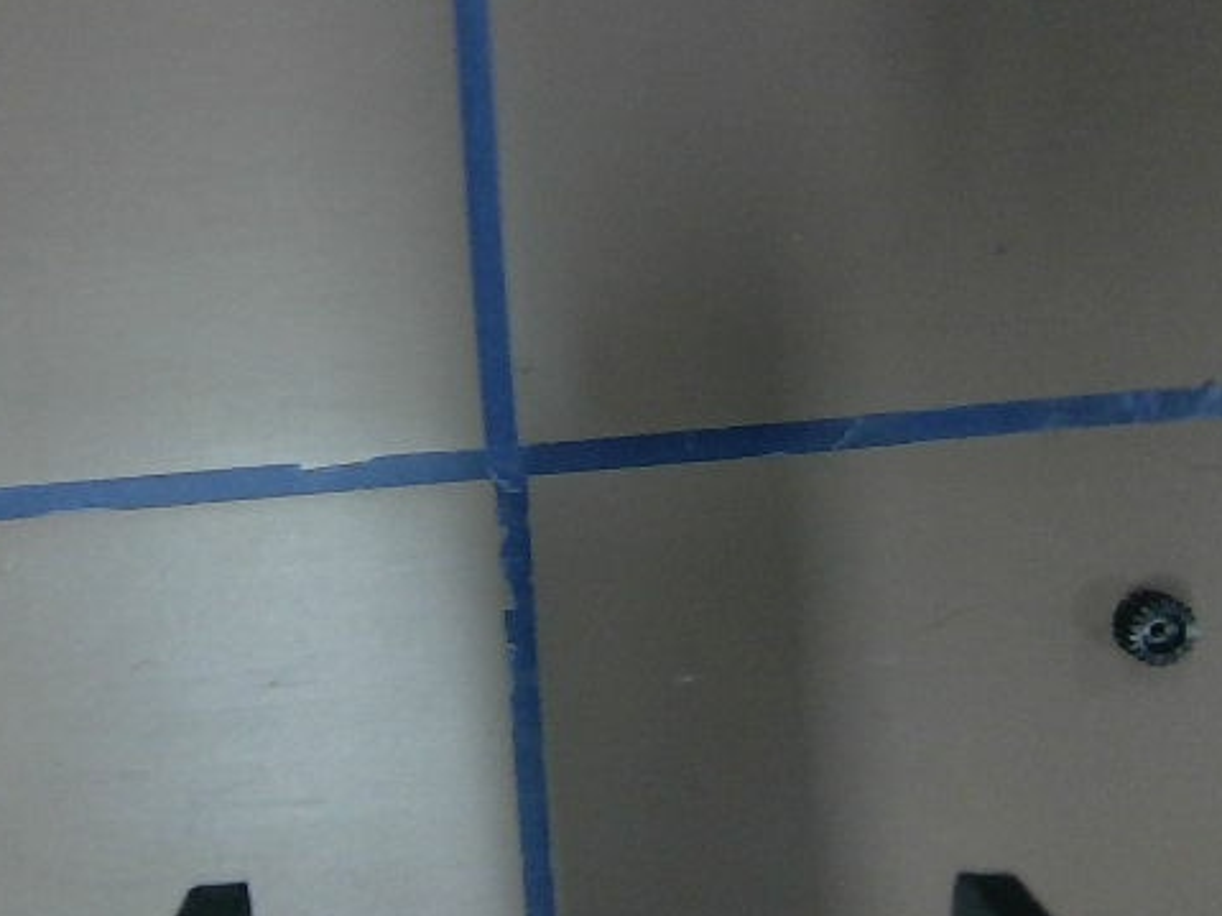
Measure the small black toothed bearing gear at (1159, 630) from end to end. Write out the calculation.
Physical span ≈ 2.3 cm
Edges: (1119, 610), (1190, 645)
Span in pixels = √((1190 - 1119)² + (645 - 610)²) = 79 px
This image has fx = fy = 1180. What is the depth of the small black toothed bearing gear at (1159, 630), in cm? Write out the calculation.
Distance from the camera = focal length × physical span / span in pixels = 1180 × 2.3 / 79 = 34.4 cm
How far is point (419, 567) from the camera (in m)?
0.343
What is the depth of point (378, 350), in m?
0.331
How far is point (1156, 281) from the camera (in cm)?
32.6
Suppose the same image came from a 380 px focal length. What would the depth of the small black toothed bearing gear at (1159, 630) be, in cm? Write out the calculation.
Distance from the camera = focal length × physical span / span in pixels = 380 × 2.3 / 79 = 11.1 cm
